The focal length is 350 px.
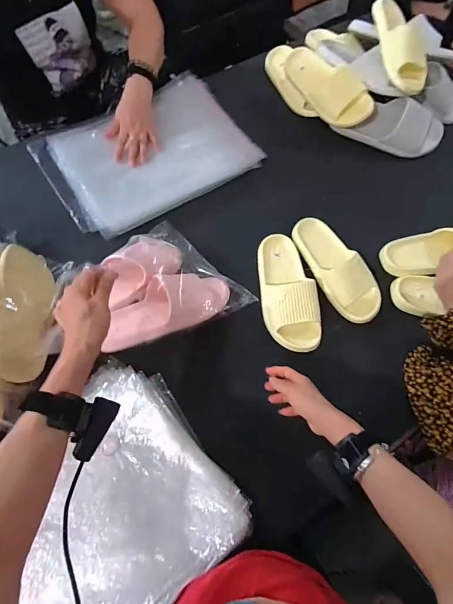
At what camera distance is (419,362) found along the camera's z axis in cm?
63.2

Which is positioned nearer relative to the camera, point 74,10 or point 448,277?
point 448,277

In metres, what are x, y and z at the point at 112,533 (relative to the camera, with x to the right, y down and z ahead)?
(-0.170, 0.345, 0.522)

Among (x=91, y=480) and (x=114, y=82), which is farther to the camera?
(x=114, y=82)

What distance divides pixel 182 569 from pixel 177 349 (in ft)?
1.069

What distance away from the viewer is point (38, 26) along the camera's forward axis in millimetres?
806

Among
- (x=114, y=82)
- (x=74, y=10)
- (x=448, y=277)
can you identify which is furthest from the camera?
(x=114, y=82)

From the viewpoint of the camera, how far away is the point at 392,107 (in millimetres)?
835

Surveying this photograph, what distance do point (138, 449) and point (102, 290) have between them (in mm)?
280

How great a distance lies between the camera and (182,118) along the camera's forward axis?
0.854 metres

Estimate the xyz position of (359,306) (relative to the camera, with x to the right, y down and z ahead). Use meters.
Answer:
(0.261, 0.010, 0.685)

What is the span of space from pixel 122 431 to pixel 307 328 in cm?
37.0

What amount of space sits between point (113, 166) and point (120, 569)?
767mm

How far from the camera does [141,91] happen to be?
80.2 centimetres

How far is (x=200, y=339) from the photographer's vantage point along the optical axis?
0.639 meters

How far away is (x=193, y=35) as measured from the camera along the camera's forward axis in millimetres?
1104

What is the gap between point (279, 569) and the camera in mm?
446

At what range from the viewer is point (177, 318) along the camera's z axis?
1.884ft

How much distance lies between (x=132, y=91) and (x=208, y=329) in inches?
22.83

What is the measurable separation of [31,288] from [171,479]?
0.413 metres

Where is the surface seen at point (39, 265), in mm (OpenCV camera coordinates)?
(-358, -70, 671)

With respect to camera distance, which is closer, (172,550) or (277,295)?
(172,550)

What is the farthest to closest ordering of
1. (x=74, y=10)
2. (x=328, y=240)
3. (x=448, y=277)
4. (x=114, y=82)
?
(x=114, y=82)
(x=74, y=10)
(x=328, y=240)
(x=448, y=277)
